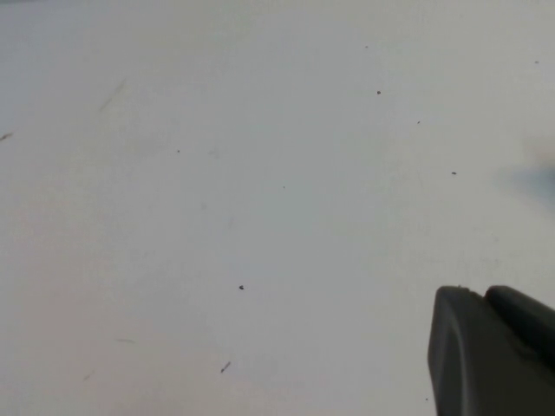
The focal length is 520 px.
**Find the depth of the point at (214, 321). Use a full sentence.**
The range from the camera to the point at (214, 321) is 28 cm.

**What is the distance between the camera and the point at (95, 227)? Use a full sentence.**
The camera's distance to the point at (95, 227) comes out to 34 cm.

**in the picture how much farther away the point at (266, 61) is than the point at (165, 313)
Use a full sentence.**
The additional distance from the camera to the point at (266, 61), beyond the point at (165, 313), is 18 cm.

